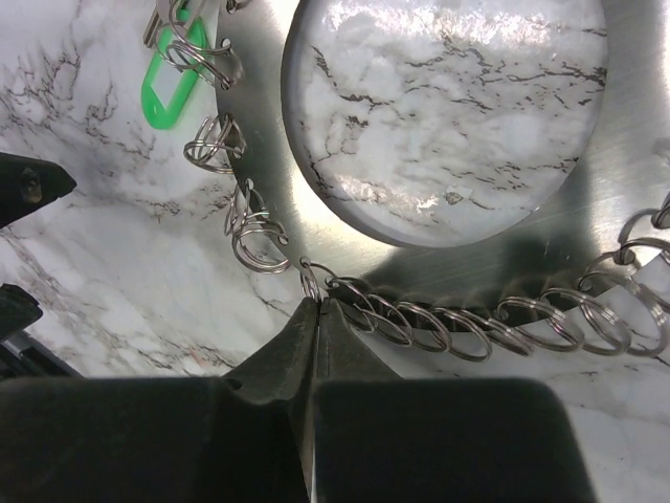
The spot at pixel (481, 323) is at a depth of 12.4 centimeters.
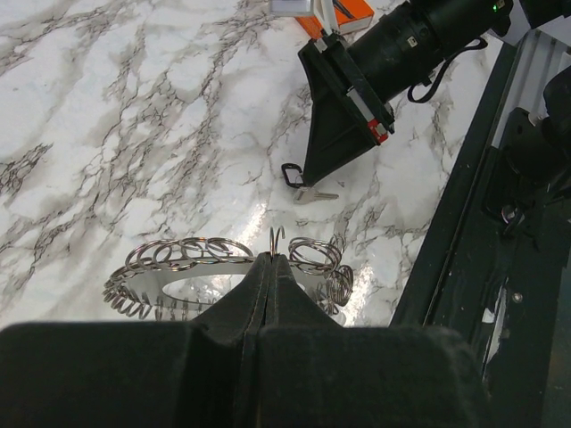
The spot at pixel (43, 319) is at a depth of 28.0 centimeters.
